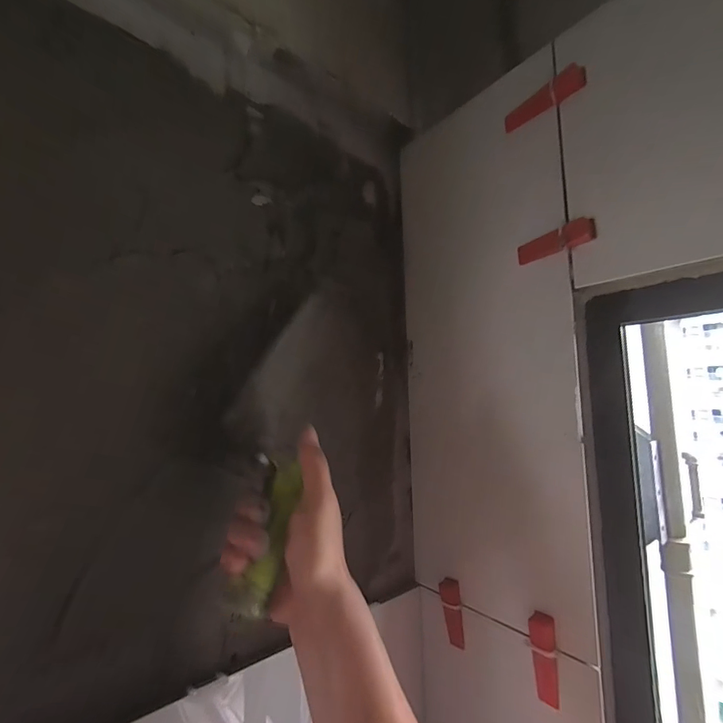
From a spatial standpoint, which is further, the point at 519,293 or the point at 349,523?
the point at 349,523

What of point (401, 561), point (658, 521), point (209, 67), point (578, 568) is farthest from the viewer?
point (658, 521)

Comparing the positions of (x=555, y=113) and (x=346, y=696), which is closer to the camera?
(x=346, y=696)

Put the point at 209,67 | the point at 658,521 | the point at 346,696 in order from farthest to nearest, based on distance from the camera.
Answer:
1. the point at 658,521
2. the point at 209,67
3. the point at 346,696

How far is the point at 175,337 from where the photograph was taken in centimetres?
36.5

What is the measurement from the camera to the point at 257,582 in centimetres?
27.8

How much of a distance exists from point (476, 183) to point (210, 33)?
322mm

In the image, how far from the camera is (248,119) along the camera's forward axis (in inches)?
16.93

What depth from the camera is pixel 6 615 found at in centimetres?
28.2

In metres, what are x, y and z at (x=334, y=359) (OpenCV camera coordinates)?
(-0.032, -0.002, 0.461)

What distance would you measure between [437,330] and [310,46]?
0.370 metres

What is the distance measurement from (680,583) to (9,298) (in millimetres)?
1138

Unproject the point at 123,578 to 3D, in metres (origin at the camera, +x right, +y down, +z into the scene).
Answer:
(-0.197, 0.180, 0.321)

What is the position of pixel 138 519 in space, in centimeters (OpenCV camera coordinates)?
(-19.3, 13.7, 33.6)

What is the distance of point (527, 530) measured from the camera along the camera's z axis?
40.0 centimetres

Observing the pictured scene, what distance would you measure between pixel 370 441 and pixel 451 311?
19.5cm

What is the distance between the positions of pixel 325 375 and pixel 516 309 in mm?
224

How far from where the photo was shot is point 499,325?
43.5 cm

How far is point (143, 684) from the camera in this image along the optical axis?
311 mm

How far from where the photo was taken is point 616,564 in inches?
16.15

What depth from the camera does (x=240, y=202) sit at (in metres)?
0.416

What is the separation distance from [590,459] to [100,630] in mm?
489

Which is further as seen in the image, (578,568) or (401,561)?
(401,561)
